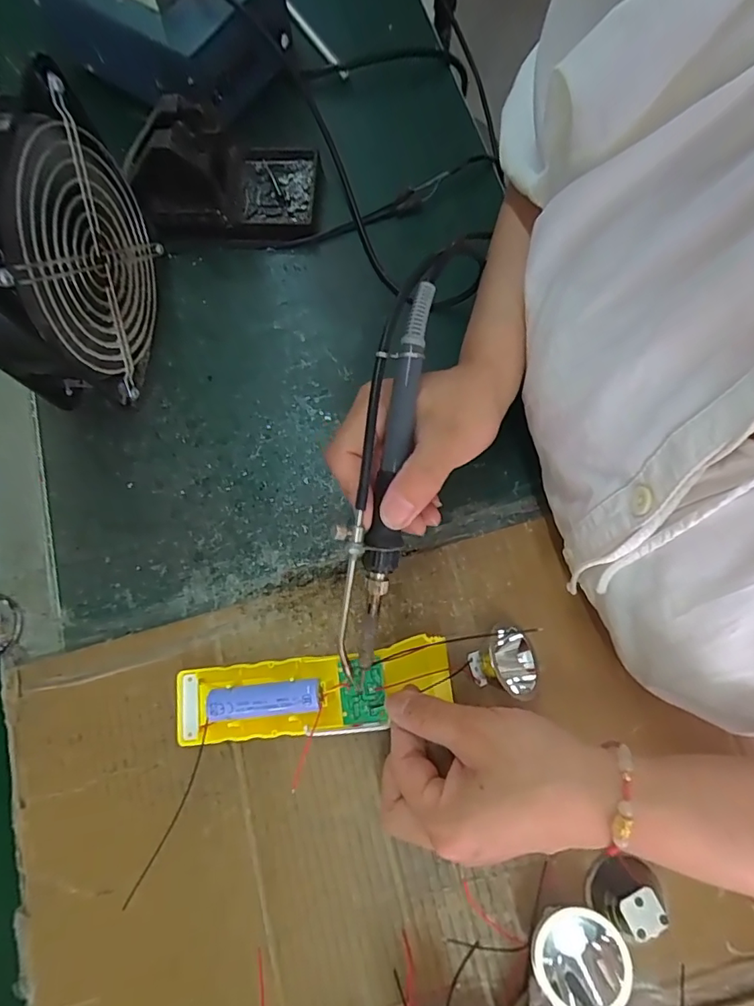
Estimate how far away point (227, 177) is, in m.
0.34
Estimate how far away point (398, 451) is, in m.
0.24
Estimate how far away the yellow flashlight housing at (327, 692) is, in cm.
28.3
